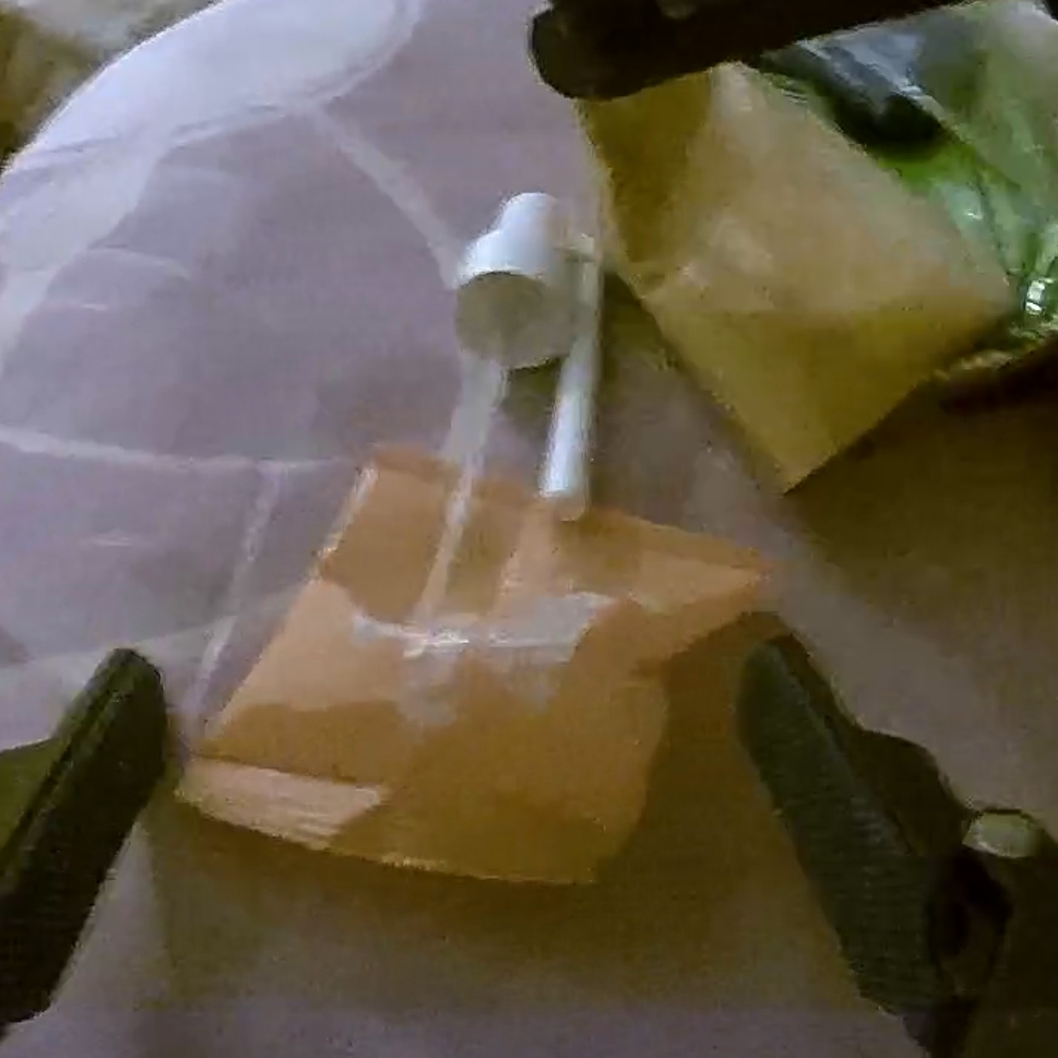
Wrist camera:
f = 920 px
How much distance lies between the beige cardboard box at (x=803, y=264) and the white pump dispenser at (x=529, y=309), point to point? Answer in cm.
about 5.0 cm

which one is more distant the orange paper packet or the white pump dispenser
the white pump dispenser

how wide the orange paper packet is? Answer in cm.
about 5.8 cm

Find the depth of the round lilac table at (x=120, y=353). Answer in cm.
about 16.8 cm

